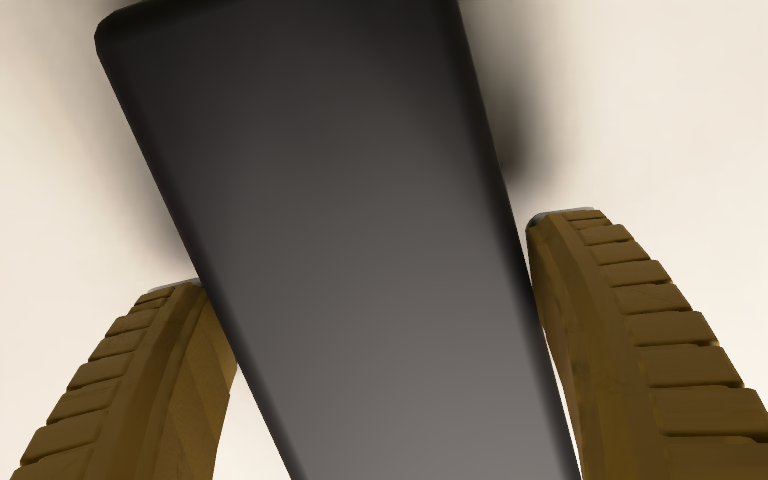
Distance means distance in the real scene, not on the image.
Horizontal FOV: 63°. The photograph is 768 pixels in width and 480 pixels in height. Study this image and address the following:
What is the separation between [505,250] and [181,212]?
78mm

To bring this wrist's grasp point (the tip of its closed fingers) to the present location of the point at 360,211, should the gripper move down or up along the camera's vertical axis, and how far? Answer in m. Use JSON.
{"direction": "up", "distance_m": 0.022}

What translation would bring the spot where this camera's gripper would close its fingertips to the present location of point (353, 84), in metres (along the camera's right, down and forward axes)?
(-0.005, -0.050, -0.030)

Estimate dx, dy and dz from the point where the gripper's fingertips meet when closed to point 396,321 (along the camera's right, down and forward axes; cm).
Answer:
(0.5, 0.5, -1.0)

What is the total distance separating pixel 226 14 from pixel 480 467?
0.132 m

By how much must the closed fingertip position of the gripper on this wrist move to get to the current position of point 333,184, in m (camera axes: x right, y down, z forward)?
(-0.010, -0.028, -0.022)

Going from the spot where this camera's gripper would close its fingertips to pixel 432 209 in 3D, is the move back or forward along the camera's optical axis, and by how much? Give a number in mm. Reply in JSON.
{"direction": "back", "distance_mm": 19}

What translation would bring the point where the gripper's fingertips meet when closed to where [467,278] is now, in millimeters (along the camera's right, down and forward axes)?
(22, -6, -13)

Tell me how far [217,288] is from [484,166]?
7.1 cm

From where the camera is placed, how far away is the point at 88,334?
201mm

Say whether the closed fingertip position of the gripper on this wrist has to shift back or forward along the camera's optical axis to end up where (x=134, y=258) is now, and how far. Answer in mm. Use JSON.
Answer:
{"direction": "forward", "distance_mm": 25}

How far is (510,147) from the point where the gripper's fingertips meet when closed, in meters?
0.060

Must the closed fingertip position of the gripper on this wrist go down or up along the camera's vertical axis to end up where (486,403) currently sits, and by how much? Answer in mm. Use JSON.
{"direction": "down", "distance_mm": 28}

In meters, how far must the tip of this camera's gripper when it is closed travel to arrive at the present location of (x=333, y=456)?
0.045

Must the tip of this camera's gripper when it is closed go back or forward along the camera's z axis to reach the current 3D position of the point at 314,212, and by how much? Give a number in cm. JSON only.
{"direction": "back", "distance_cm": 2.0}

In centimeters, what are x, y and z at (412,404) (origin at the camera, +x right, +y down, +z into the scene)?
(0.8, 4.3, 16.6)

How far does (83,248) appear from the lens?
0.191m

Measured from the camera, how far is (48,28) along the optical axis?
170 mm

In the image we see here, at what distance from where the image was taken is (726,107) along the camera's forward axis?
0.182m

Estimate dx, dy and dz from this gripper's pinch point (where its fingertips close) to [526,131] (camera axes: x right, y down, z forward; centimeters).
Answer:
(4.3, -4.7, 1.5)
